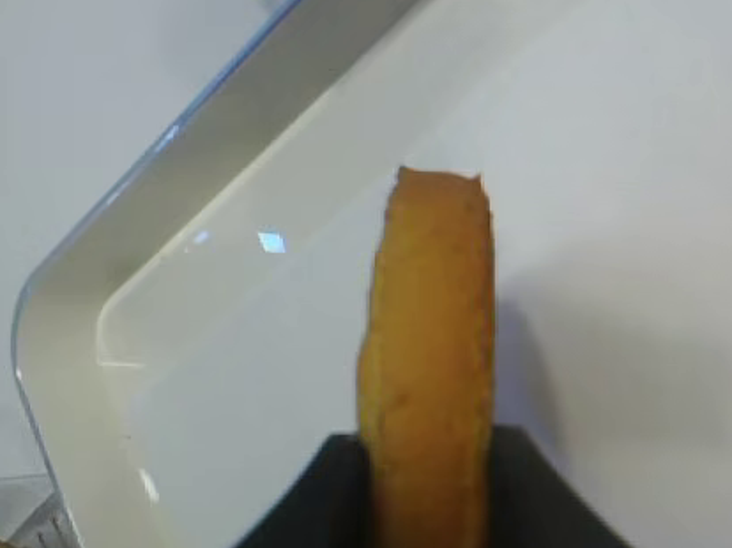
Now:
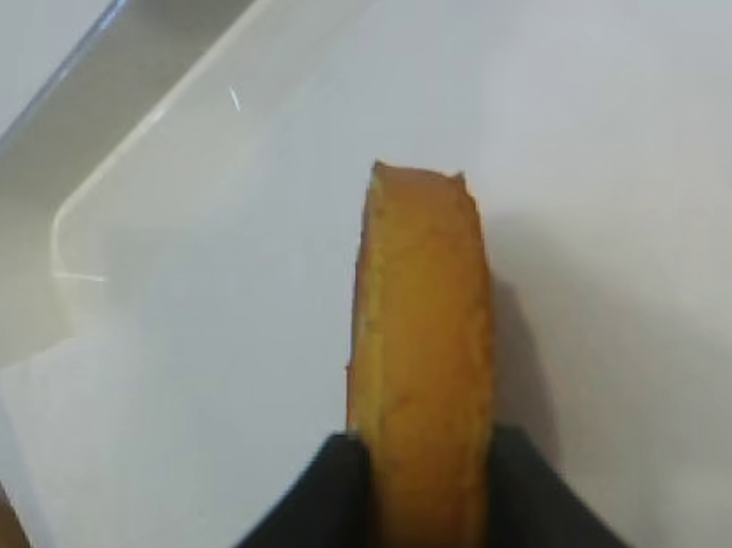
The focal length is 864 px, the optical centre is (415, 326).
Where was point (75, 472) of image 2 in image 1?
[121, 544]
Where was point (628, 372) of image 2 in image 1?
[619, 442]
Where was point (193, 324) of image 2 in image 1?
[230, 406]
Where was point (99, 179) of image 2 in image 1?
[142, 278]
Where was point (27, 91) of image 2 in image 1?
[74, 200]
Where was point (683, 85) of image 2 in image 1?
[653, 205]
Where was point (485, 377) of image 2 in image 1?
moved
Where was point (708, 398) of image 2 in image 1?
[687, 464]
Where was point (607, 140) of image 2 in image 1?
[592, 248]
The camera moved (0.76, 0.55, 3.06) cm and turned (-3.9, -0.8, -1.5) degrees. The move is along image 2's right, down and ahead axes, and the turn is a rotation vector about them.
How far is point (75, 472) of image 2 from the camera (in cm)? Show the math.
Match in image 1: (121, 544)
Lens distortion: small
Corrected for the turn = (121, 544) rotated by (3.9, 0.8, 1.5) degrees = (134, 474)
Disparity in x = 134 - 75 = 59 px
Pixels from centre = 134 - 415 = -281 px
Depth = (focal length * move right - pixels from centre * move ahead) / disparity = (864 * 0.76 - (-281) * 3.06) / 59 = (656.64 - (-859.86)) / 59 = 1516.5 / 59 = 25.7 cm
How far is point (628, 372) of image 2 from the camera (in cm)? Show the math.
Match in image 1: (619, 442)
Lens distortion: small
Corrected for the turn = (619, 442) rotated by (3.9, 0.8, 1.5) degrees = (628, 388)
Disparity in y = 388 - 372 = 16 px
Pixels from centre = 388 - 326 = 62 px
Depth = (focal length * move down - pixels from centre * move ahead) / disparity = (864 * 0.55 - 62 * 3.06) / 16 = (475.2 - 189.72) / 16 = 285.48 / 16 = 17.8 cm
